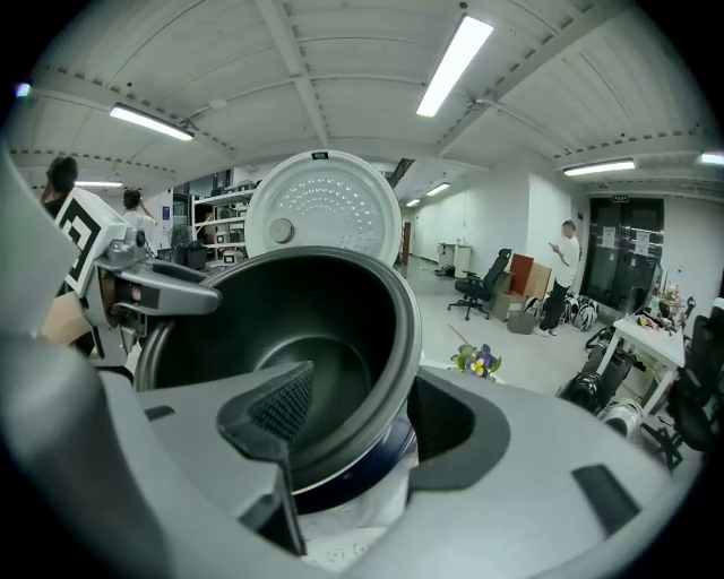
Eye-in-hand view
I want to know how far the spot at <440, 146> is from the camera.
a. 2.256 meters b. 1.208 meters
a. 2.256 meters

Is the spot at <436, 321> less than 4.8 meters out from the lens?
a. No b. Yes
b. Yes

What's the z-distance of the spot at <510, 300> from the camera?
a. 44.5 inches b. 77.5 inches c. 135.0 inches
b. 77.5 inches

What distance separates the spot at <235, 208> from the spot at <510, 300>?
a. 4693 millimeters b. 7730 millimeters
a. 4693 millimeters

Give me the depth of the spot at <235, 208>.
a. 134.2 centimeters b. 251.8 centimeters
b. 251.8 centimeters

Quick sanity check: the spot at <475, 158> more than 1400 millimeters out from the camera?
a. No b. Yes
b. Yes

